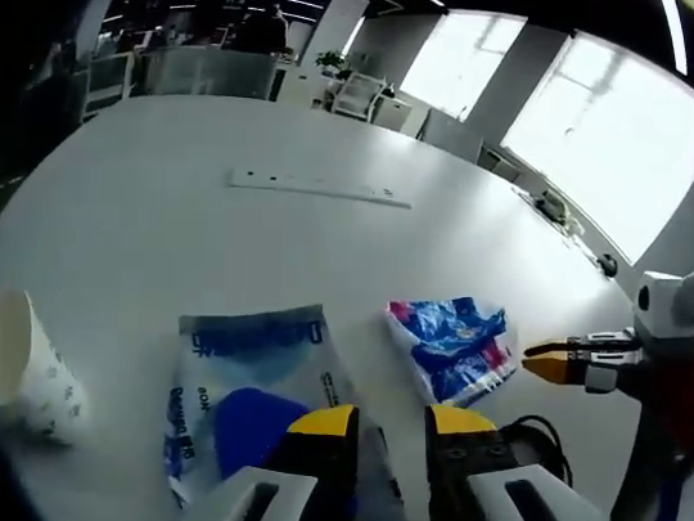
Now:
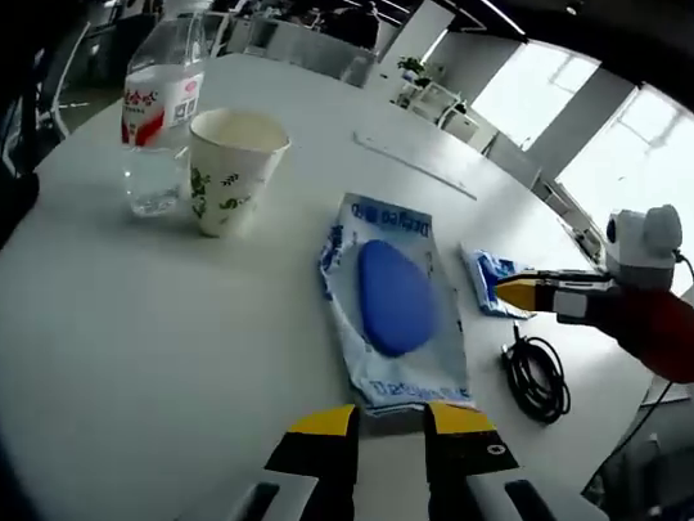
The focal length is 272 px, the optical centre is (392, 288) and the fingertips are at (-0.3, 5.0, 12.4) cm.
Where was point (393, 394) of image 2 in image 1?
out of view
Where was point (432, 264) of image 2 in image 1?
[335, 390]
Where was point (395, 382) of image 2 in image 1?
out of view
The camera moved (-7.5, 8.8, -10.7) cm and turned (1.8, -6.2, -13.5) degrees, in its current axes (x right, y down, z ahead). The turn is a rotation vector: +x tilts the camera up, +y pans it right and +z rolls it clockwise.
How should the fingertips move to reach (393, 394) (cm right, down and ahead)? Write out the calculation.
Match in image 1: out of view, so can't triangulate
Depth ≈ 15.1 cm
Right of the camera ≈ 0.1 cm
Down from the camera ≈ 6.2 cm
From the fingertips = (right, down, depth) - fingertips = (0.1, 6.2, 15.1) - (-0.3, 5.0, 12.4) = (0.4, 1.2, 2.7) cm
Between the fingers? no
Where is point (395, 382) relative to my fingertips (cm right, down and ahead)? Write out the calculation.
Match in image 1: out of view, so can't triangulate
Depth ≈ 16.6 cm
Right of the camera ≈ 0.2 cm
Down from the camera ≈ 6.0 cm
From the fingertips = (right, down, depth) - fingertips = (0.2, 6.0, 16.6) - (-0.3, 5.0, 12.4) = (0.5, 1.0, 4.2) cm
Between the fingers? no
